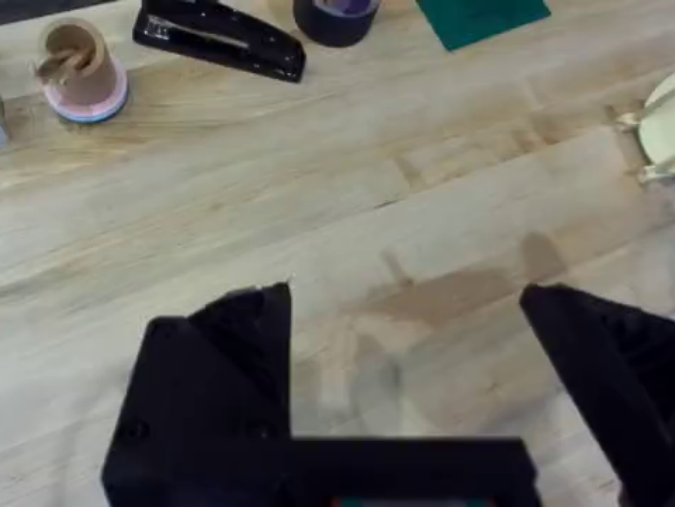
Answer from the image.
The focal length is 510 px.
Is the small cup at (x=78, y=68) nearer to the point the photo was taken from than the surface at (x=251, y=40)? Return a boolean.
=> True
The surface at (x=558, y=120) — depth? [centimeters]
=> 63.3 cm
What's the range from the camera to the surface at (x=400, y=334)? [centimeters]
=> 51.0 cm
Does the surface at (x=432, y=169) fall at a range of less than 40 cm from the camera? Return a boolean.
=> False
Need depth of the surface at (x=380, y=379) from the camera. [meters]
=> 0.492 m
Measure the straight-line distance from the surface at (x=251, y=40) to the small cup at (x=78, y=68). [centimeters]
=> 17.3 cm
